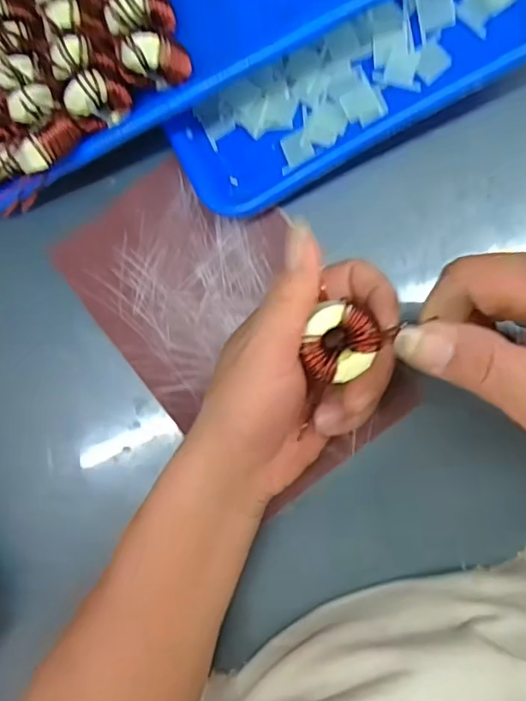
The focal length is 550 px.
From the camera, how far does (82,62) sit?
32.5 centimetres

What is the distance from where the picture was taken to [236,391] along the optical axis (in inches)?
9.93

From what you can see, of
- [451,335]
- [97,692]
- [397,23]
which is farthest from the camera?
[397,23]

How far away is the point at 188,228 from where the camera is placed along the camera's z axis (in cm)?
37.4

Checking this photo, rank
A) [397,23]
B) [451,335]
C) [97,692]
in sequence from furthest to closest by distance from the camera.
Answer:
[397,23] → [97,692] → [451,335]

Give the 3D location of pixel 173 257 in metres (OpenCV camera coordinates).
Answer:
(-0.061, -0.063, 0.374)

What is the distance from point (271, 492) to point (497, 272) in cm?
16.0

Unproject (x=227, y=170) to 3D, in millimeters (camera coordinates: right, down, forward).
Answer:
(-24, -120, 369)

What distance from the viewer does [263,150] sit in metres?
0.36

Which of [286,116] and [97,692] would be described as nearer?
[97,692]

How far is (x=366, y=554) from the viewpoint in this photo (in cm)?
36.2

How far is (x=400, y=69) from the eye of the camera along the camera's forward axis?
33.8cm

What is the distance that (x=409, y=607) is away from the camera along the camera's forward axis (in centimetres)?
32.4

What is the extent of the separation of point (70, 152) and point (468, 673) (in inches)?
14.09

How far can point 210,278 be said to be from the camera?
368mm

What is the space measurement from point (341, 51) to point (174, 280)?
17.9 centimetres

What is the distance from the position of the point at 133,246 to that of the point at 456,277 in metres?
0.22

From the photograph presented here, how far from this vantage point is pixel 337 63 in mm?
347

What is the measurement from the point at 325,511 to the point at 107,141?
0.888 ft

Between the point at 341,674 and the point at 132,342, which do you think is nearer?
the point at 341,674

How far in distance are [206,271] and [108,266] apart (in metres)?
0.07

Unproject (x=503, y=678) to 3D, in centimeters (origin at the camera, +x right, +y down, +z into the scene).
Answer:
(11.8, 16.1, 27.0)

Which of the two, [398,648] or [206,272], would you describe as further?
[206,272]
